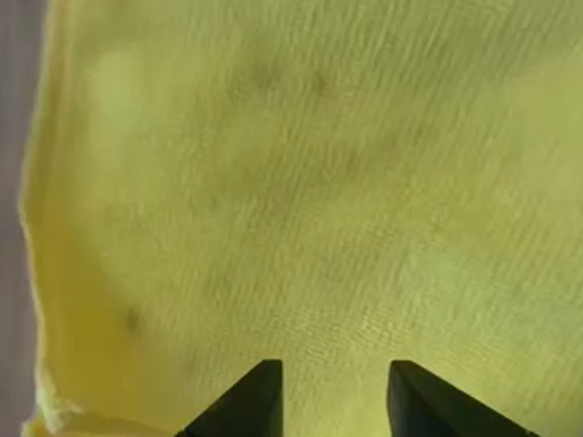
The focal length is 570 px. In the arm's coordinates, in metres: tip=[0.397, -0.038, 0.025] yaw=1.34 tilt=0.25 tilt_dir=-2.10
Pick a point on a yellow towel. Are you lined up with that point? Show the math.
Yellow towel: at (376, 166)
Where the gripper would land: (364, 333)
Error right in the image ≈ 0.002 m
Error up in the image ≈ 0.040 m
Image right, in the arm's axes = (cos(yaw), sin(yaw)) = (cos(1.34), sin(1.34)) = (0.229, 0.973)
Image up, in the arm's axes = (-sin(yaw), cos(yaw)) = (-0.973, 0.229)
Move = error right × image right + error up × image up = 0.002 × (0.229, 0.973) + 0.040 × (-0.973, 0.229) = (-0.038, 0.011) m
Goal = tip + move = (0.397, -0.038) + (-0.038, 0.011) = (0.359, -0.027) m
Length of the move = √((-0.038)² + 0.011²) = 0.040 m
Lined up (within 0.02 m)? 0.040 ≥ 0.02, so no
